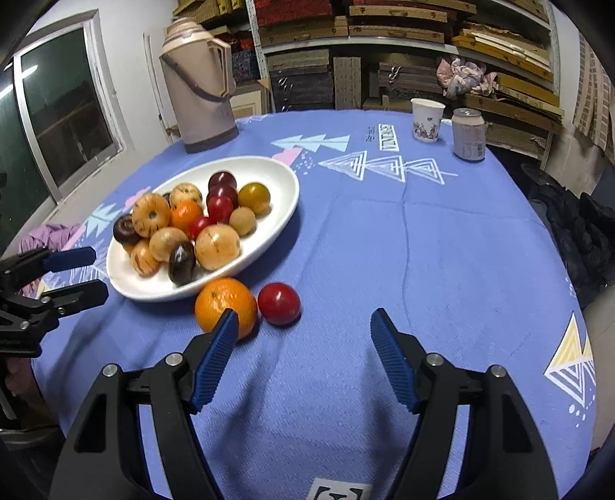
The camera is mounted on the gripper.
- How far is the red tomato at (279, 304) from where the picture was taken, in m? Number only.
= 0.160
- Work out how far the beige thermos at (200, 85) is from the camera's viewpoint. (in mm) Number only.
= 407
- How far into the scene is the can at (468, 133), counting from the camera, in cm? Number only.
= 29.3
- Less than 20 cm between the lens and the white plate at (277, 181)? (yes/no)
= no
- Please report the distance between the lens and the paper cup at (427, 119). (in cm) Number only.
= 36.1
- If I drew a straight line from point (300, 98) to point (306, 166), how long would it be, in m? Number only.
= 1.215
